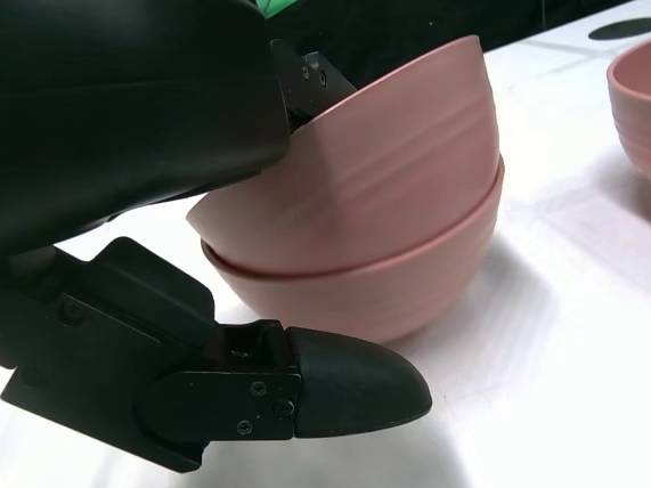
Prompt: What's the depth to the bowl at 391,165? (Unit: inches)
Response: The camera is 4.5 inches from the bowl at 391,165.

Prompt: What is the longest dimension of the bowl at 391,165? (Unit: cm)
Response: I make the bowl at 391,165 about 9.0 centimeters.

